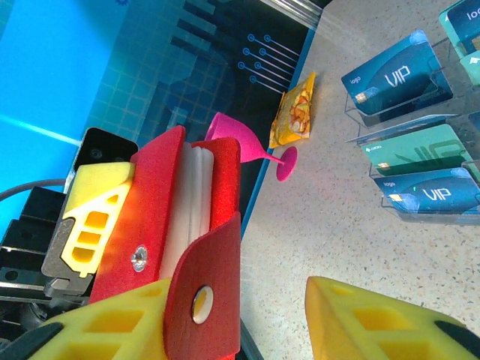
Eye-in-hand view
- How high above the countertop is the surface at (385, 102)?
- ~0.082 metres
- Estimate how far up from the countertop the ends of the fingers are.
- ~0.206 metres
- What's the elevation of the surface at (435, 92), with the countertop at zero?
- ~0.076 metres
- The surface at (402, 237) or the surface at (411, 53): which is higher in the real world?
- the surface at (411, 53)
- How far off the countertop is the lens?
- ~0.246 metres
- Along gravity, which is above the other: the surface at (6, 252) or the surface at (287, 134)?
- the surface at (6, 252)
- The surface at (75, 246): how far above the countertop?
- ~0.267 metres
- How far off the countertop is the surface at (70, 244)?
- ~0.270 metres
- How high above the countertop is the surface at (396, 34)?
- ~0.000 metres
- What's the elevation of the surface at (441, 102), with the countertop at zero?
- ~0.071 metres
